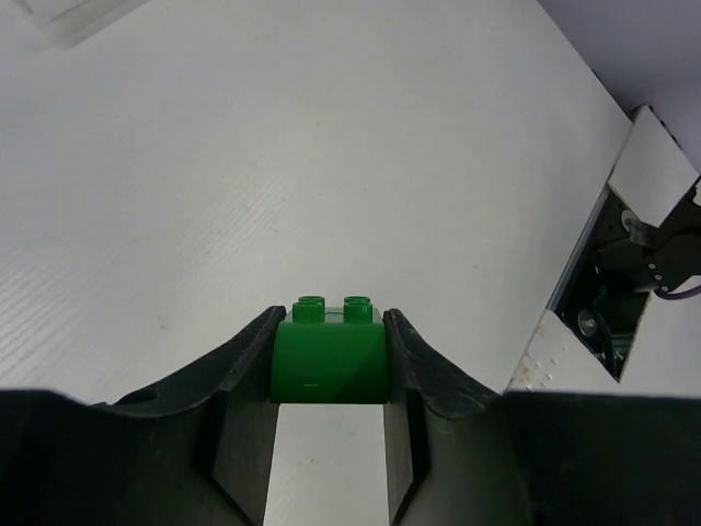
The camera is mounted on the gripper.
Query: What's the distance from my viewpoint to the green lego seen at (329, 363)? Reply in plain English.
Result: The camera is 0.115 meters from the green lego seen at (329, 363).
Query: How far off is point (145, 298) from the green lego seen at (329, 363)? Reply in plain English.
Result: Just about 0.203 meters.
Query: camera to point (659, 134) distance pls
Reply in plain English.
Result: Estimated at 0.605 meters.
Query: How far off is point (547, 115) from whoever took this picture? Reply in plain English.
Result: Looks like 0.501 meters.
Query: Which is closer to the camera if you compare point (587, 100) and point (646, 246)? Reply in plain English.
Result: Should be point (646, 246).
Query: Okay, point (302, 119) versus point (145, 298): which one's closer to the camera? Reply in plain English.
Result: point (145, 298)
